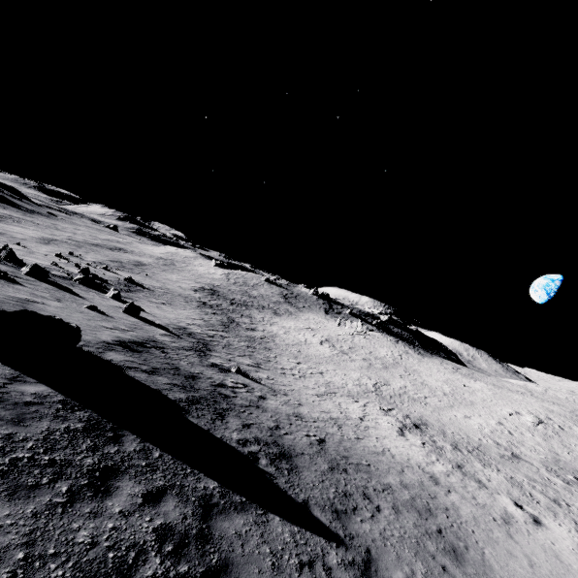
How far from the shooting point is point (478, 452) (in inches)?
848

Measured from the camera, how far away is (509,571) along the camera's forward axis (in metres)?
9.32

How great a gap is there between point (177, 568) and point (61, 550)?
1.73 m

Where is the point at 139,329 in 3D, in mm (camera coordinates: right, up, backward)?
(-10502, -2897, -21963)

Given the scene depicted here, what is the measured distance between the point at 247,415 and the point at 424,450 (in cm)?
1240

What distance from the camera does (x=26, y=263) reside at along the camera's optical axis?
112 ft

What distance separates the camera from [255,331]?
49018 millimetres

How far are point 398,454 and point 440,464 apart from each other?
119 inches

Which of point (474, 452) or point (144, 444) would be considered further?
point (474, 452)

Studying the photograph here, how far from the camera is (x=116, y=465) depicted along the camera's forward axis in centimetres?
657

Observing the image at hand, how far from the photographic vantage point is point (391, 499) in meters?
10.9

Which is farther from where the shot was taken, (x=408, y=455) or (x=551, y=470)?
(x=551, y=470)

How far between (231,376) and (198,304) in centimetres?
3769

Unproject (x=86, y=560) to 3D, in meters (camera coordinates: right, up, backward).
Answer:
(-2.88, -3.87, -4.48)

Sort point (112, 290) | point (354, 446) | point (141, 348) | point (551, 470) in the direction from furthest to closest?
point (112, 290) → point (551, 470) → point (141, 348) → point (354, 446)

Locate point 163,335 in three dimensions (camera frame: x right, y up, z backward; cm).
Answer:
(-956, -359, -2384)

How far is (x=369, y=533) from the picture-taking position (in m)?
8.48

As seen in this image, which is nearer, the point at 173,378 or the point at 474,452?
the point at 173,378

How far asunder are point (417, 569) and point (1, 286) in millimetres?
22478

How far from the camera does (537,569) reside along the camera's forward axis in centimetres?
991

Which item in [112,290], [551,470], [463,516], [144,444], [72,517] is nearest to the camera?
[72,517]

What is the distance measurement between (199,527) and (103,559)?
72.8 inches

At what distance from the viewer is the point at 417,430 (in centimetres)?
2339
